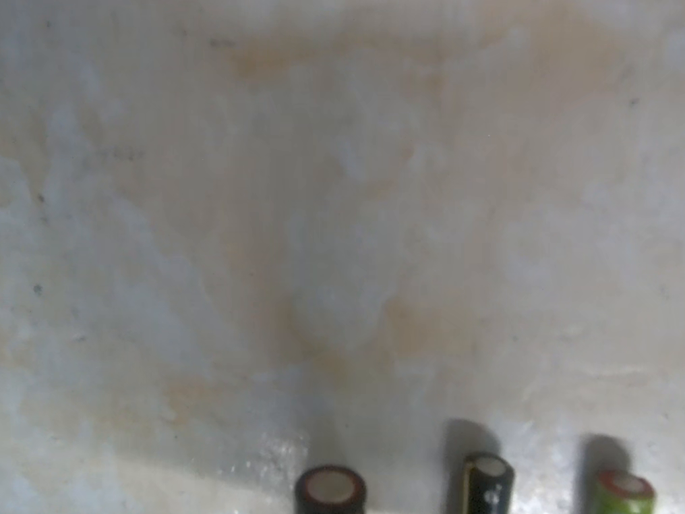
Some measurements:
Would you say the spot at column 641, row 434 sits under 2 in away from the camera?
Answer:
no
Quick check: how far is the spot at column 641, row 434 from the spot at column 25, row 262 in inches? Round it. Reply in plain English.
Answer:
The distance from the spot at column 641, row 434 to the spot at column 25, row 262 is 6 in.
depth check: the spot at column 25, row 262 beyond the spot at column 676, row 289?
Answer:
yes
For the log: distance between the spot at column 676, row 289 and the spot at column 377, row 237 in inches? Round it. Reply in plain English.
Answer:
The vector from the spot at column 676, row 289 to the spot at column 377, row 237 has a length of 2 in.
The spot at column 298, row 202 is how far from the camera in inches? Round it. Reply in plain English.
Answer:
Seen from the camera, the spot at column 298, row 202 lies at a depth of 4 in.
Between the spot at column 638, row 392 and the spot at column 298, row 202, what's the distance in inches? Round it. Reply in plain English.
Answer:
In the real scene, the spot at column 638, row 392 and the spot at column 298, row 202 are separated by 3 in, point to point.
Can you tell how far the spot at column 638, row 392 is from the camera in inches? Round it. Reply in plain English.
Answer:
Looking through the camera, the spot at column 638, row 392 is about 4 in away.
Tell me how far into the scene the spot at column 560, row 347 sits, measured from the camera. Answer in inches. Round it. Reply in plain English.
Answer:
The distance between the lens and the spot at column 560, row 347 is 4 in.
